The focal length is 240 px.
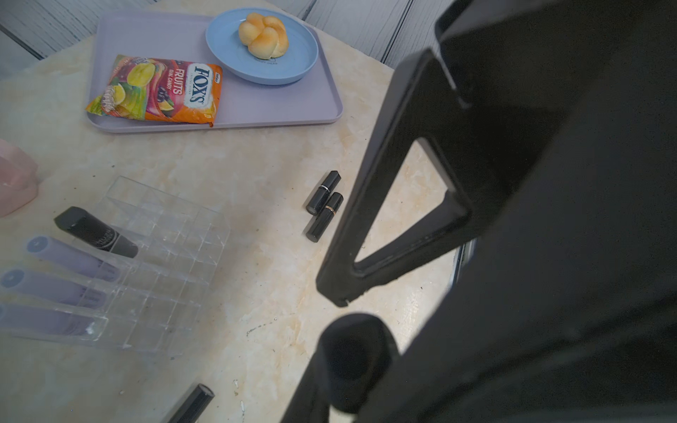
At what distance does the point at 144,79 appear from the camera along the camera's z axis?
0.330m

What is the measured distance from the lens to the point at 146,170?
0.319 metres

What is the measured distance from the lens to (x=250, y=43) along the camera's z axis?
423 millimetres

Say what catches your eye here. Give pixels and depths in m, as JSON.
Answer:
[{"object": "lilac tray", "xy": [256, 106], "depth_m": 0.397}]

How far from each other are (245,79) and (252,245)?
0.275 m

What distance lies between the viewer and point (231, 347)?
0.258 m

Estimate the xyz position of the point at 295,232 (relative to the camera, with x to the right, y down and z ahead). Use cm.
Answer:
(-7.0, 1.2, 32.8)

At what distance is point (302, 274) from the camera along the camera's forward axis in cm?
30.7

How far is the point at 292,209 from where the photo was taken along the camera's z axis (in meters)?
0.342

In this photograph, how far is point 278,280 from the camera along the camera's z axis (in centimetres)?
29.8

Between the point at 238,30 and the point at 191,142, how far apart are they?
0.250 m

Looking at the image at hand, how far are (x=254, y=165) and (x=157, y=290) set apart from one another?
0.632 feet

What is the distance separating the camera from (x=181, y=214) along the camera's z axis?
30.3cm

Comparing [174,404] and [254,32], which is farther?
[254,32]

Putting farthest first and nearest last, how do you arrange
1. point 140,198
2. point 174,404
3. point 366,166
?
point 140,198, point 174,404, point 366,166

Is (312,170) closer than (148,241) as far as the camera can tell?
No

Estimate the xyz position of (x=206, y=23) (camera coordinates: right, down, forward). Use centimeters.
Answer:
(-26.5, -35.6, 44.9)

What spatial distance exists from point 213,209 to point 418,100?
317mm
